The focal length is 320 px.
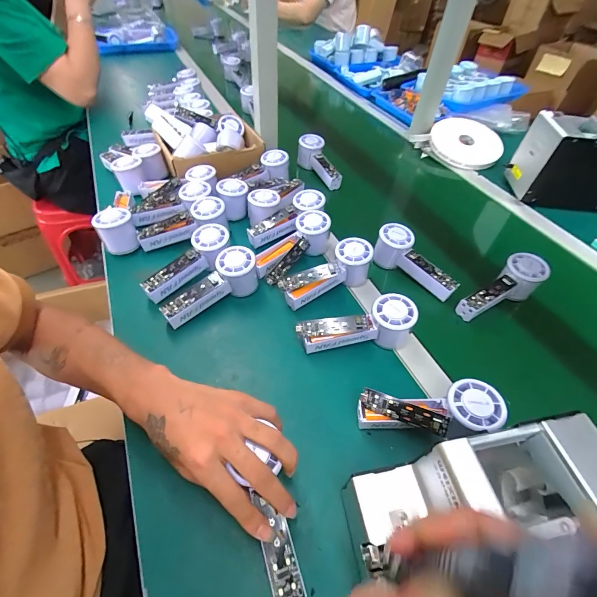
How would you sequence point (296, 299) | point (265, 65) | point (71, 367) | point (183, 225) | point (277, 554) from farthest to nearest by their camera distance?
point (265, 65), point (183, 225), point (296, 299), point (71, 367), point (277, 554)

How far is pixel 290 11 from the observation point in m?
2.177

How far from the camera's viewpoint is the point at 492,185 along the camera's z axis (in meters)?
0.769

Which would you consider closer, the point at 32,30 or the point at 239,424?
the point at 239,424

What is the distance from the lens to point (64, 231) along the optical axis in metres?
1.248

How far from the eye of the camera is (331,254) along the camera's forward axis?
0.568 m

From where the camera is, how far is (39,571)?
0.287m

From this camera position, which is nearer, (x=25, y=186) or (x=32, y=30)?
(x=32, y=30)

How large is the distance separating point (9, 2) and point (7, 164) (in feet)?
1.537

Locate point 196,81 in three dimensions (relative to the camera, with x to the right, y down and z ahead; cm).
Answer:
(-32.3, -68.8, 101.5)

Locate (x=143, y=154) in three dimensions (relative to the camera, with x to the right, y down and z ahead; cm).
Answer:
(-31.9, -29.6, 65.9)

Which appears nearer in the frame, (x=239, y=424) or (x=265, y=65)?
(x=239, y=424)

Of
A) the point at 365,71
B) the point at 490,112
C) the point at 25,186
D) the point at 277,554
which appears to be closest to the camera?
the point at 277,554

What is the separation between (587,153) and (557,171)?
0.053 m

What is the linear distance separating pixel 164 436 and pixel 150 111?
722mm

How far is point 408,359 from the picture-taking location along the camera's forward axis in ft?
1.434

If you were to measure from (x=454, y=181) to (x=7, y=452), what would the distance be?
37.43 inches

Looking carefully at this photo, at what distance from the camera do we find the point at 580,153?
61.5 centimetres

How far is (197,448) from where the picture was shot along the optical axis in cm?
26.5

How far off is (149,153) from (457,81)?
0.963m

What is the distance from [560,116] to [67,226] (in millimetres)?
1539

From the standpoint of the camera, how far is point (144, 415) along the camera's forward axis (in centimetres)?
30.0

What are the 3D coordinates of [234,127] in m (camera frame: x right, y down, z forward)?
(-0.147, -0.390, 0.732)
